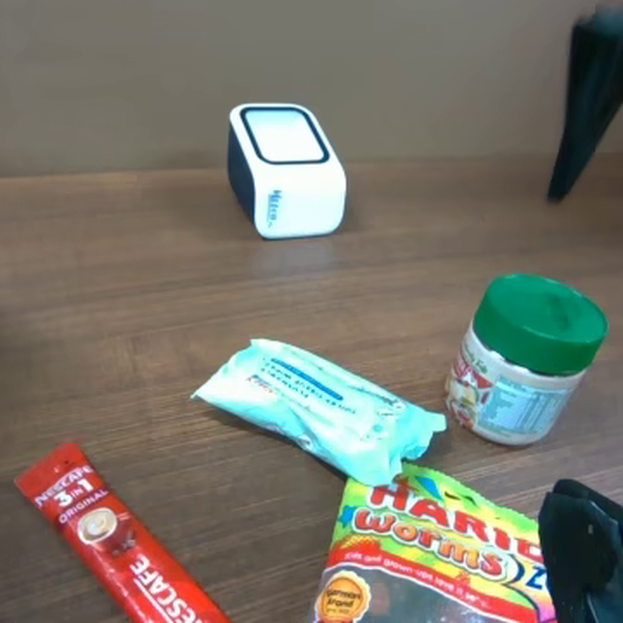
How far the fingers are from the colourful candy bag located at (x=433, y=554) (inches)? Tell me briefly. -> 7.1 in in a straight line.
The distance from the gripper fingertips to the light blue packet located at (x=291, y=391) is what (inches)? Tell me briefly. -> Roughly 9.0 in.
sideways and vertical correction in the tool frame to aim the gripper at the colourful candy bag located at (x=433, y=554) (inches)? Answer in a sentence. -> It's 2.9 in to the right and 5.1 in down in the gripper's frame.
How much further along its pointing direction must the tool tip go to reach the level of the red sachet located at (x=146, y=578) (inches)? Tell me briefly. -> Looks like 3.7 in.
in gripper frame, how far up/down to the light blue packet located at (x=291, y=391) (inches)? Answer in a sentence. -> The TCP, moving up or down in gripper coordinates to center on the light blue packet located at (x=291, y=391), needs to go 4.4 in down.
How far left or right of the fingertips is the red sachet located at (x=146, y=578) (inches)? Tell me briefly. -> Close to 2.0 in to the left.
